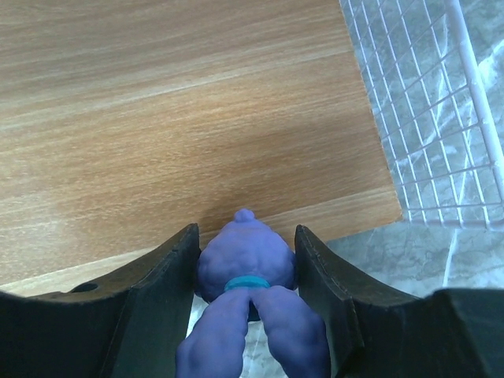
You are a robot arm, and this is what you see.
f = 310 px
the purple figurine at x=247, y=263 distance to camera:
0.111m.
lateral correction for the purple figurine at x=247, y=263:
Right by 0.002m.
